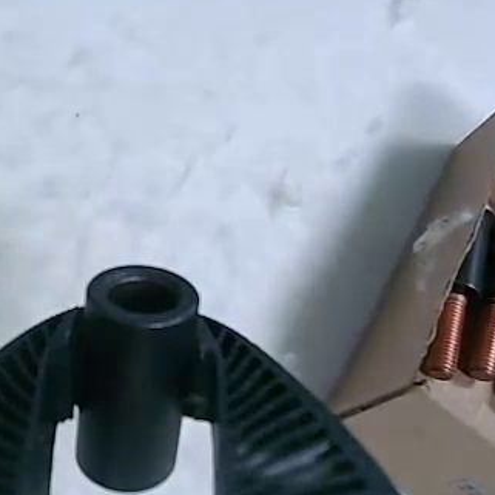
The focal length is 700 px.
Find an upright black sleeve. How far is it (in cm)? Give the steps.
Location: (133, 384)
Edges: (139, 265), (149, 489)
Size in the image = √((149 − 139)² + (489 − 265)²) = 224 px
Actual size ≈ 4.2 cm
Depth = focal length × actual size / size in the image = 700 × 4.2 / 224 = 13.1 cm
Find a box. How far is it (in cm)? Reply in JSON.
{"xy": [475, 477], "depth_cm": 19.1}
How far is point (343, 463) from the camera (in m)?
0.093
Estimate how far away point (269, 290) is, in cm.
23.7
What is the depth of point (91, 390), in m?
0.125
